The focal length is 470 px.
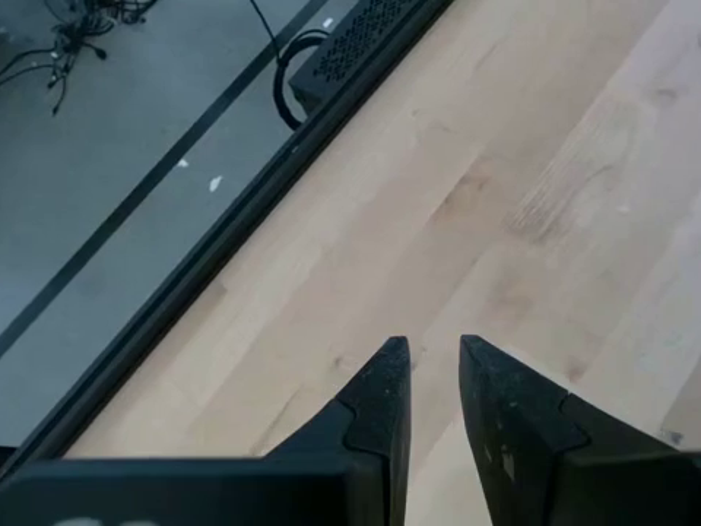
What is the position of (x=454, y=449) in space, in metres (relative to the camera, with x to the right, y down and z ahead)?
(0.062, 0.111, 0.276)

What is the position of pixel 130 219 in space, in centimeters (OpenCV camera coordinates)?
(-74.9, -14.7, 167.7)

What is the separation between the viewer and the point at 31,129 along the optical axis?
2063mm

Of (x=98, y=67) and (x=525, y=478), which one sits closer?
(x=525, y=478)

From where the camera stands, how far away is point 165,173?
1719 mm

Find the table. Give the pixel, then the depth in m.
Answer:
[435,351], 0.302 m

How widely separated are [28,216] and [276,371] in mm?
1912

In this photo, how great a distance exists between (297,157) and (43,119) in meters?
2.153

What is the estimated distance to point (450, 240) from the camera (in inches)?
13.02

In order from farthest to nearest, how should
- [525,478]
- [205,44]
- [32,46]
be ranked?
[32,46]
[205,44]
[525,478]

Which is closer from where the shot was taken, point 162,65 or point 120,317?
point 120,317

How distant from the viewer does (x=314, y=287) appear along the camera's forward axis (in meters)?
0.349

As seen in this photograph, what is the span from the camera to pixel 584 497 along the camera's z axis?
50 mm

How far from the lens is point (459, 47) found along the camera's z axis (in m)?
0.399

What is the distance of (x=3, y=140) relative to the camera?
2.085m

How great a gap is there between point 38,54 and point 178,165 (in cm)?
117.1

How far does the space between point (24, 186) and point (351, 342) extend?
2068 millimetres

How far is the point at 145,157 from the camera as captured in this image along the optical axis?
1.785 meters
